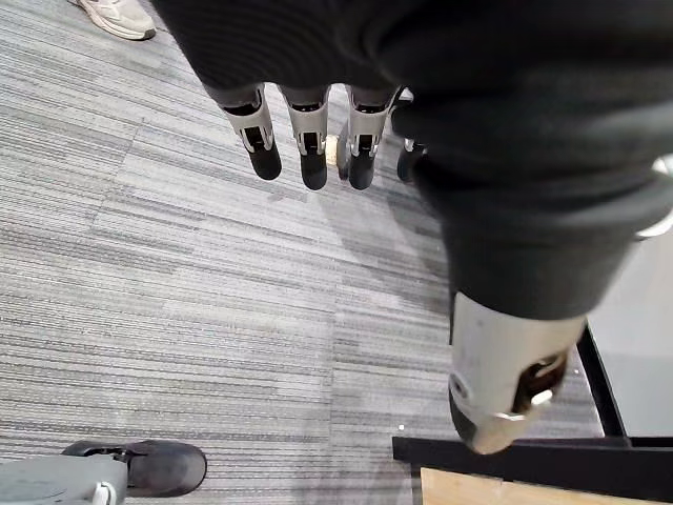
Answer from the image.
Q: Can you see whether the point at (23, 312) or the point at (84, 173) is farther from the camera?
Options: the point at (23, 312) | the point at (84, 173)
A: the point at (84, 173)
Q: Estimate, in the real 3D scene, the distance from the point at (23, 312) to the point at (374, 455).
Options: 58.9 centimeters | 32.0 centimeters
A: 58.9 centimeters
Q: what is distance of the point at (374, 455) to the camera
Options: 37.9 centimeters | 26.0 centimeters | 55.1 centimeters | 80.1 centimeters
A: 55.1 centimeters
